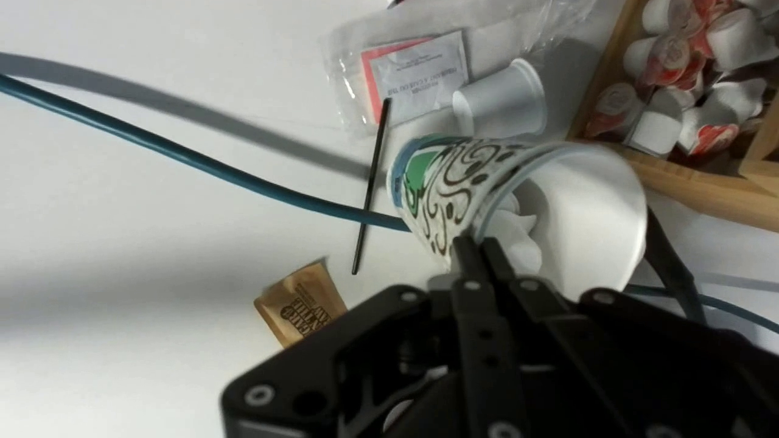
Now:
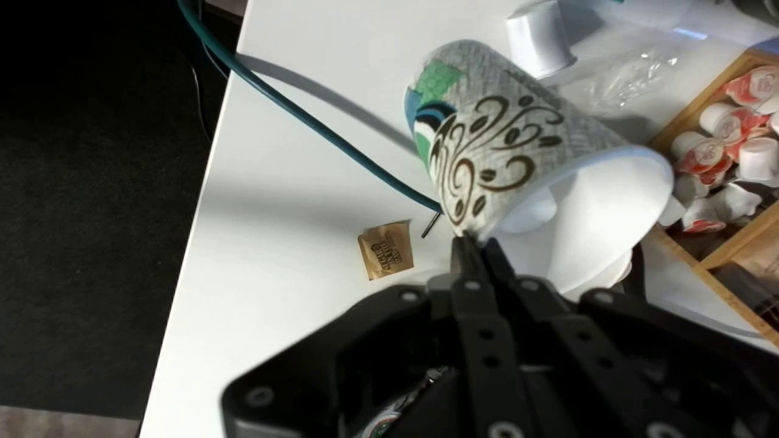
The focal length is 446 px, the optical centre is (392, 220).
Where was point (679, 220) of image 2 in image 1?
[677, 143]
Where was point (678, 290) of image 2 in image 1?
[710, 258]
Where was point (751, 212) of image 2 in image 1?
[757, 108]
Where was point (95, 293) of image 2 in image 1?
out of view
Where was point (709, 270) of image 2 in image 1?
[765, 160]
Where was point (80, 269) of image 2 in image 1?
out of view
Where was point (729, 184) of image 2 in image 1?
[714, 86]
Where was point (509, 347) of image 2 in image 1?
on the gripper
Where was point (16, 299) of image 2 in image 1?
out of view
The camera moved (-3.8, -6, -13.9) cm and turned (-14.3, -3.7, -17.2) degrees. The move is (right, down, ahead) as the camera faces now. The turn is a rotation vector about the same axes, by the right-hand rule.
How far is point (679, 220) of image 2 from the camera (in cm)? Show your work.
In image 1: (677, 143)
Lens distortion: small
Corrected for the turn = (677, 143) rotated by (14.3, 3.7, 17.2) degrees = (765, 121)
Parallax in y = 121 - 220 = -99 px
Pixels from centre = 121 - 220 = -99 px
Depth = (focal length * move down - pixels from centre * move ahead) / parallax = (446 * (-6) - (-99) * (-13.9)) / (-99) = (-2676 - 1376.1) / (-99) = -4052.1 / (-99) = 40.9 cm
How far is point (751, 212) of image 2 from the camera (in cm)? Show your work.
In image 1: (757, 108)
Lens distortion: small
Corrected for the turn = (757, 108) rotated by (14.3, 3.7, 17.2) degrees = (873, 109)
Parallax in x = 873 - 751 = 122 px
Pixels from centre = 873 - 392 = 481 px
Depth = (focal length * move right - pixels from centre * move ahead) / parallax = (446 * (-3.8) - 481 * (-13.9)) / 122 = (-1694.8 - (-6685.9)) / 122 = 4991.1 / 122 = 40.9 cm
